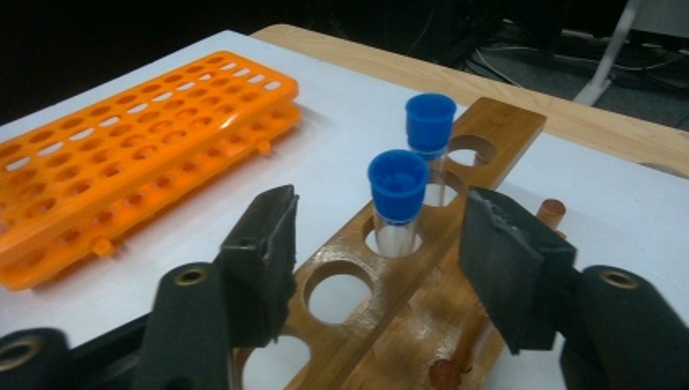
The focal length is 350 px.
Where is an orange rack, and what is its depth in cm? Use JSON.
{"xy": [104, 166], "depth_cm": 23.8}
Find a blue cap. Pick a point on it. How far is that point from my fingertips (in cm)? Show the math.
Where the fingertips would meet: pixel (371, 215), depth ≈ 11.2 cm
Blue cap: pixel (398, 169), depth ≈ 9.8 cm
Ahead = object depth - fingertip depth = 9.8 - 11.2 = -1.4 cm
Right of the fingertips ≈ 0.6 cm
Down from the fingertips ≈ -1.3 cm
Total distance = √(ahead² + right² + down²) = √((-1.4)² + 0.6² + (-1.3)²) = 2.0 cm
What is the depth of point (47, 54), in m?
0.821
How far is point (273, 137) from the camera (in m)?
0.304
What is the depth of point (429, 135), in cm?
11.5
